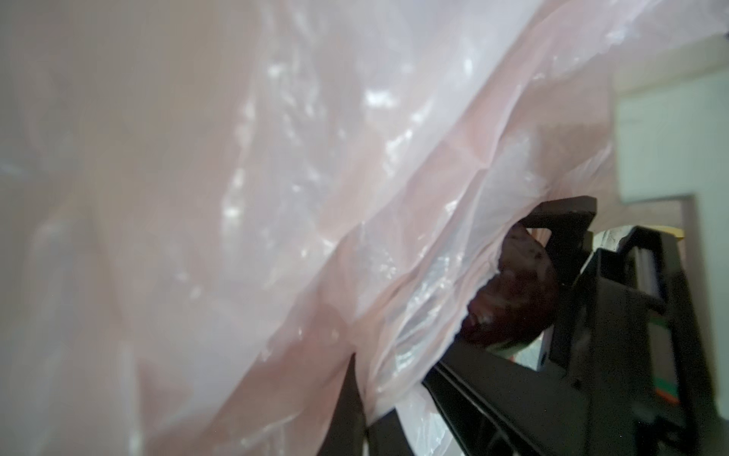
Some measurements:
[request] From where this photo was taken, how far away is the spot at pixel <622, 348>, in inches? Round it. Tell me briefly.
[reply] About 3 inches from the camera.
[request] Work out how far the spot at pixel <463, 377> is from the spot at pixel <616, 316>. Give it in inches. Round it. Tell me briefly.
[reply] 2 inches or so.
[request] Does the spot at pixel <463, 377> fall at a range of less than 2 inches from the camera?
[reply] No
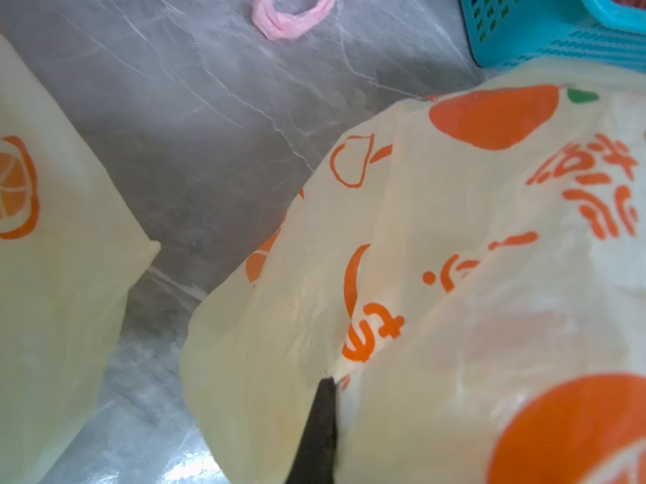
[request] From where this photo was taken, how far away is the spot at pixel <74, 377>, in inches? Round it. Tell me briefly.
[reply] About 4 inches from the camera.
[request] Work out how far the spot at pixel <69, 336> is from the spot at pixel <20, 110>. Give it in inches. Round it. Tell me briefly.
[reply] 3 inches or so.
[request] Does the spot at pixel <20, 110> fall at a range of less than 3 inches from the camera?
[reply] No
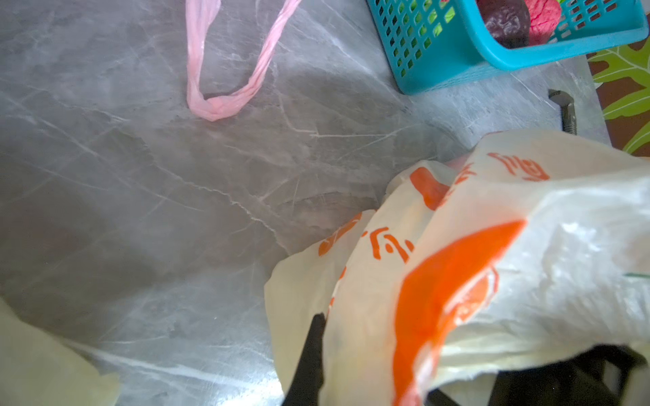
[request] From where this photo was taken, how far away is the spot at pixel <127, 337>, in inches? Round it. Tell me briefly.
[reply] About 6 inches from the camera.
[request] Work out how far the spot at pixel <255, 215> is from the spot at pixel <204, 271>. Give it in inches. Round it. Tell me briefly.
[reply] 2 inches or so.
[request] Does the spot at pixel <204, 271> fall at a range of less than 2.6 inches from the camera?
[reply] No
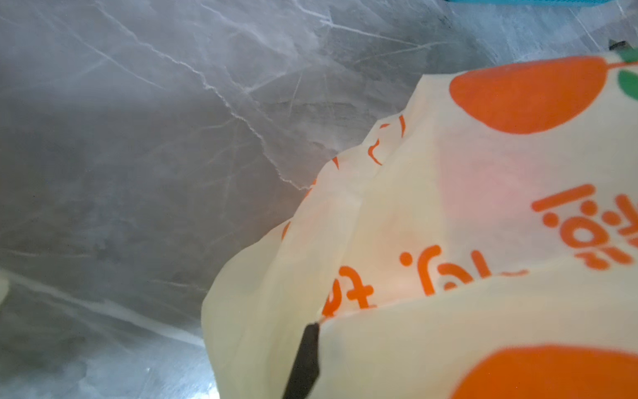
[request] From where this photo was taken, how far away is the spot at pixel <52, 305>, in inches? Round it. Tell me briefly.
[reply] About 5 inches from the camera.
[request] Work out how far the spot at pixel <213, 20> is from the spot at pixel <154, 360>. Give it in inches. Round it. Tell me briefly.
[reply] 6 inches or so.
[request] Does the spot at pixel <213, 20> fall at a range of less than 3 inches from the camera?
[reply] No
